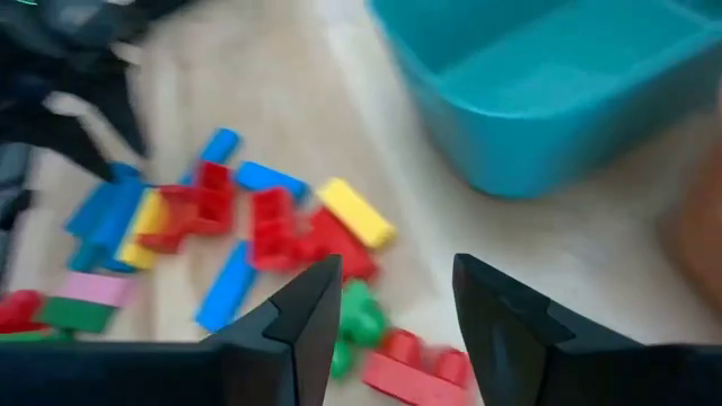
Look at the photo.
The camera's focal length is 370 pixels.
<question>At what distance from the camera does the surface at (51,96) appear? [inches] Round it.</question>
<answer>~11 in</answer>
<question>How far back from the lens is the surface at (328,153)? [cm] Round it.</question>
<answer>~35 cm</answer>
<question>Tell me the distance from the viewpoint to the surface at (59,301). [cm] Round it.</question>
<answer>~34 cm</answer>
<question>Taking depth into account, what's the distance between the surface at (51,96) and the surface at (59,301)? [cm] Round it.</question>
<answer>~19 cm</answer>
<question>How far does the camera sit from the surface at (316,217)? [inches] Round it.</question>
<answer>~11 in</answer>
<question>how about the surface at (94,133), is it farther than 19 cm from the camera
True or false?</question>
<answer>true</answer>
